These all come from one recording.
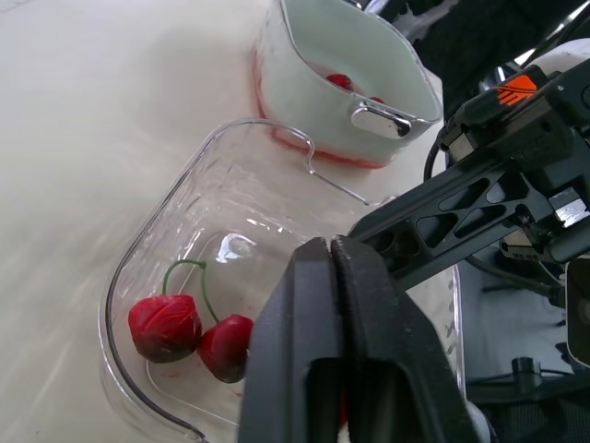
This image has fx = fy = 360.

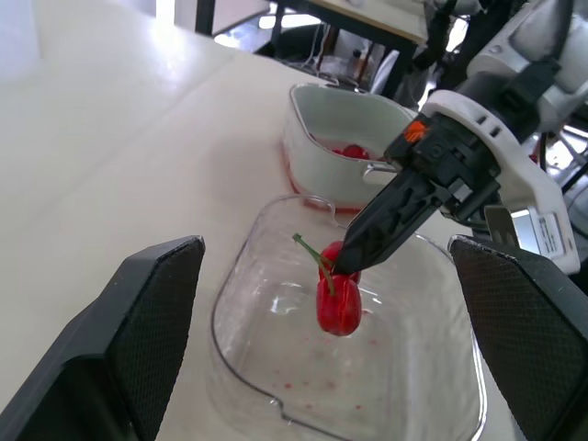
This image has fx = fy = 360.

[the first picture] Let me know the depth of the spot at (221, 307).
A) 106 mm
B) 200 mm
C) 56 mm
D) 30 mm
B
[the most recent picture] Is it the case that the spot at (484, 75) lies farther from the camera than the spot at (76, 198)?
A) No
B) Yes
A
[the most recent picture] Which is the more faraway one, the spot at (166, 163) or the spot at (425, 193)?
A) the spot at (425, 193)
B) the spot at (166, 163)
B
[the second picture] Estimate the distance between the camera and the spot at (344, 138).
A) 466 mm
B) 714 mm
A
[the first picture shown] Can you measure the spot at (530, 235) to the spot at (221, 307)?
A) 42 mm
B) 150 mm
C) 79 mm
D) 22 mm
B
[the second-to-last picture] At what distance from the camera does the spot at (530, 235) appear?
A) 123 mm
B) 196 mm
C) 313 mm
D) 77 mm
A
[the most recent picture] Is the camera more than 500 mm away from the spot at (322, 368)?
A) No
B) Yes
A
